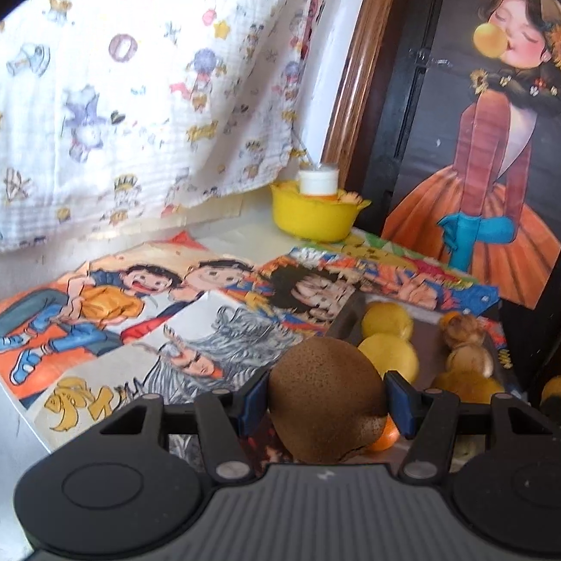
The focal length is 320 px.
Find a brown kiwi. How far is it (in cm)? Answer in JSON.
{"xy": [327, 396], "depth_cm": 13.1}
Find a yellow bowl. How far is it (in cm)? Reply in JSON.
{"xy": [298, 215], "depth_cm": 60.7}
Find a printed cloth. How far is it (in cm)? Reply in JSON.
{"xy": [116, 111], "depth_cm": 22.5}
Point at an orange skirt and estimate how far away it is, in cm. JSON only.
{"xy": [519, 267], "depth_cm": 91.9}
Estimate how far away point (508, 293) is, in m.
0.96
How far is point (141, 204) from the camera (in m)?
0.33
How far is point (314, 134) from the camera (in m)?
0.74
